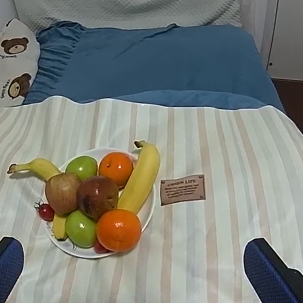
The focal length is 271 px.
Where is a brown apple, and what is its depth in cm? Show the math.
Location: (64, 193)
Endpoints: (59, 216), (65, 172)
Apparent span = sqrt((65 - 59)^2 + (216 - 172)^2) = 44 px
True span: about 6.8 cm
Distance = focal length * true span / apparent span = 271 * 6.8 / 44 = 41.9 cm
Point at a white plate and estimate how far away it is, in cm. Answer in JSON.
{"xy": [146, 211], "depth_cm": 41.2}
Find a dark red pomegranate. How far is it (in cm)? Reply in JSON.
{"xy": [98, 196], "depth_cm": 37.2}
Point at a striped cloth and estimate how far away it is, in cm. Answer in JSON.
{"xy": [243, 215], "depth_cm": 36.2}
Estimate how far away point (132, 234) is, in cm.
35.2
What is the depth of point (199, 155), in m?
0.463
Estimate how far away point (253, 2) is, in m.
1.314
